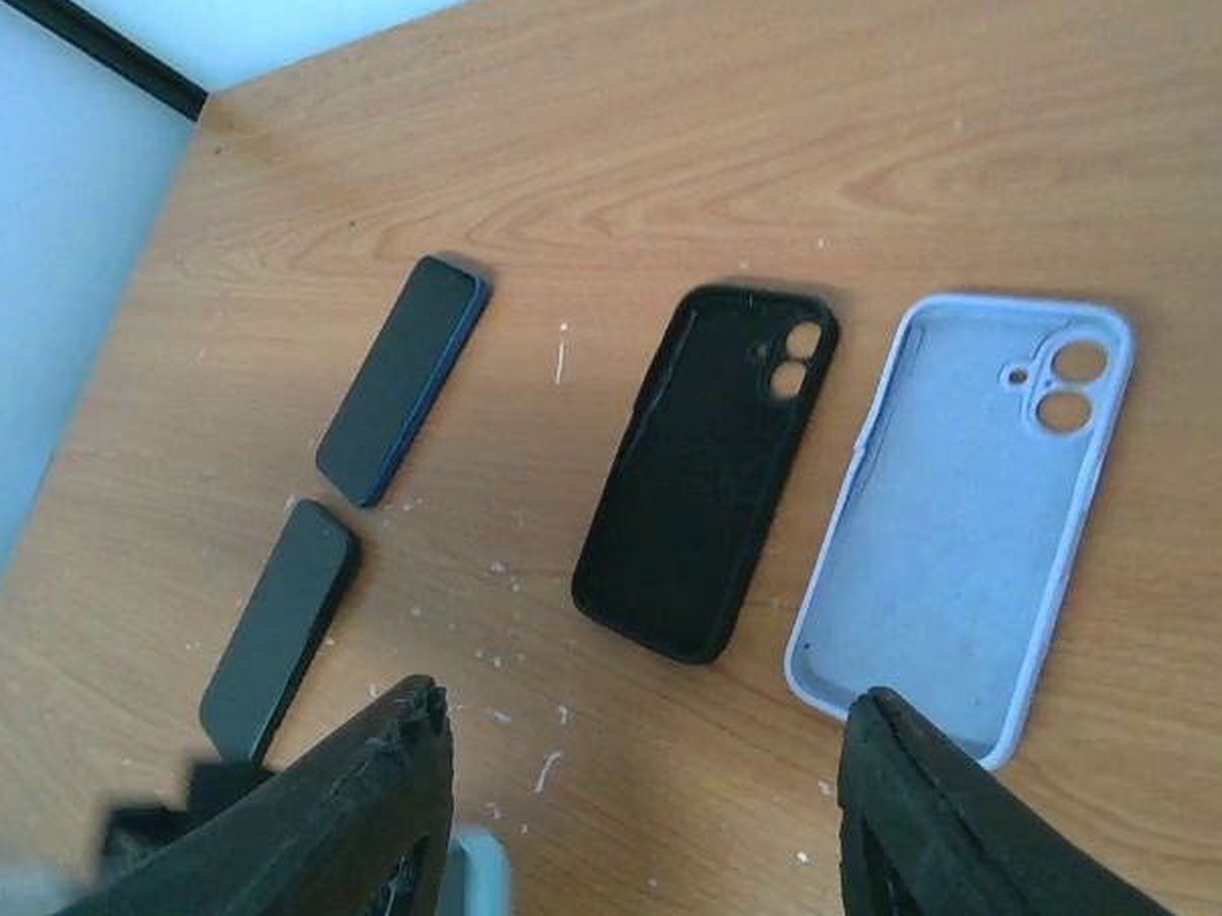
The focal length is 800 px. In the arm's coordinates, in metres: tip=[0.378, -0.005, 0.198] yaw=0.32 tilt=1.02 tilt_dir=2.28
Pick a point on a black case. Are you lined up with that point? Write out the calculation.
Black case: pixel (710, 440)
Going straight down, the gripper lands at: (982, 762)
Gap right in the image ~ -0.084 m
Gap up in the image ~ 0.125 m
Image right, in the arm's axes = (cos(yaw), sin(yaw)) = (cos(0.32), sin(0.32)) = (0.949, 0.315)
Image up, in the arm's axes = (-sin(yaw), cos(yaw)) = (-0.315, 0.949)
Move = gap right * image right + gap up * image up = -0.084 * (0.949, 0.315) + 0.125 * (-0.315, 0.949) = (-0.119, 0.092) m
New position = tip + move = (0.378, -0.005) + (-0.119, 0.092) = (0.259, 0.087) m
Distance to move = sqrt((-0.119)**2 + 0.092**2) = 0.150 m
Lined up (within 0.02 m)? 0.150 >= 0.02, so no
